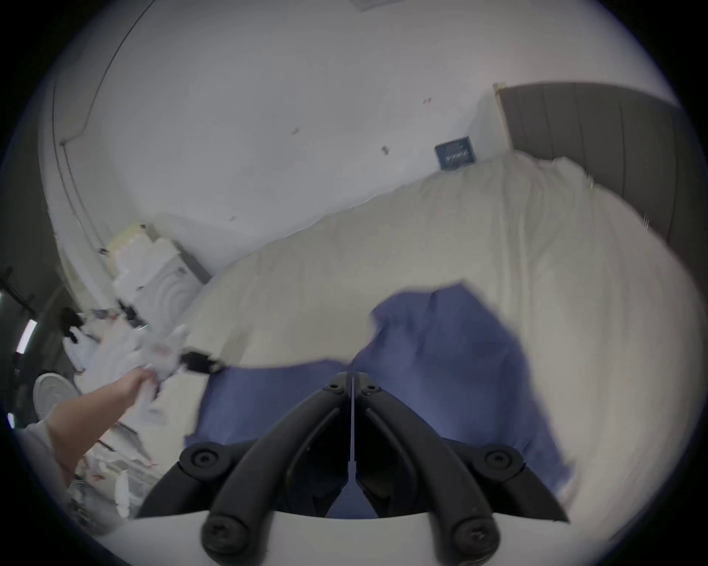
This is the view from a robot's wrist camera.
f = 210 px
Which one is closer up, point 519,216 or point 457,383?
That would be point 457,383.
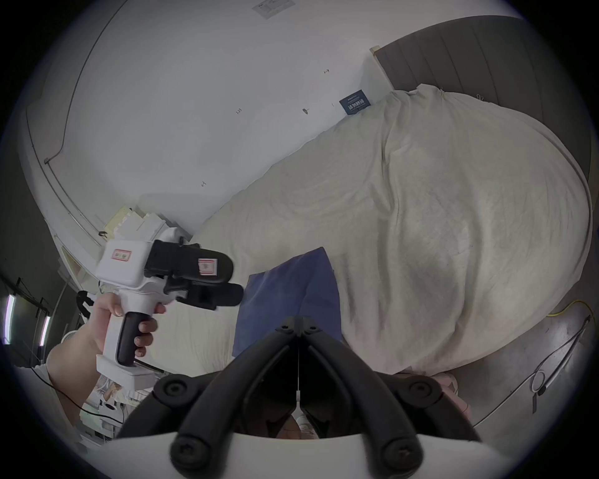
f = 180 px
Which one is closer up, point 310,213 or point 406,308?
That would be point 406,308.
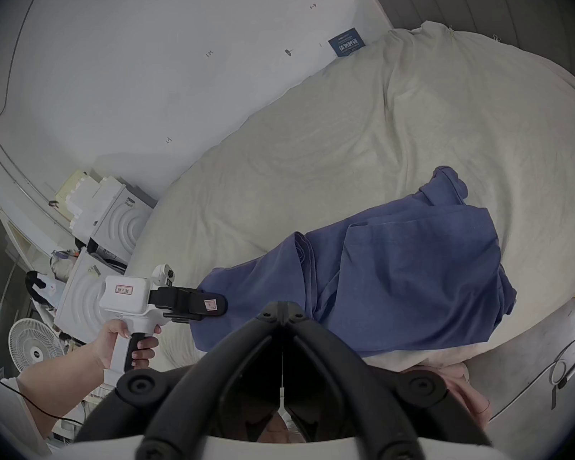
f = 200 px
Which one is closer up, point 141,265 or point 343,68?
That would be point 343,68.
